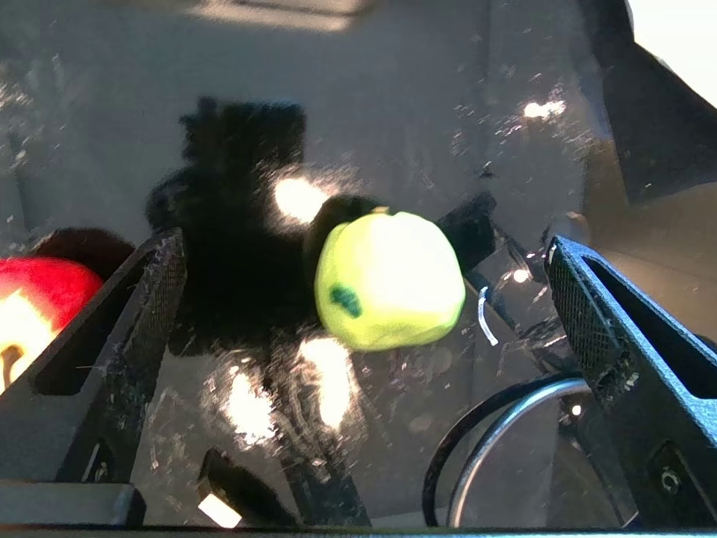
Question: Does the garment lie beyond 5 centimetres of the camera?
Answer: Not in this picture

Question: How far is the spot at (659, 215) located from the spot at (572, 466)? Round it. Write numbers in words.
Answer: Nine centimetres

